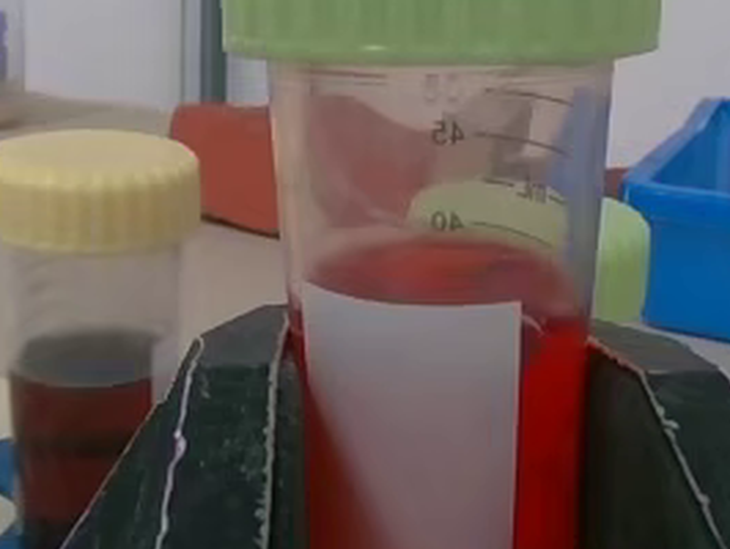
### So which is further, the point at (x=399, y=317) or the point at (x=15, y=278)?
point at (x=15, y=278)

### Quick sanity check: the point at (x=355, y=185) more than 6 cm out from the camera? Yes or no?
yes

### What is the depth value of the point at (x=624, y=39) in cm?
7.4

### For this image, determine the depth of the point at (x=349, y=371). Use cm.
8.1

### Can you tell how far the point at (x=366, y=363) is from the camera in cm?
8.0

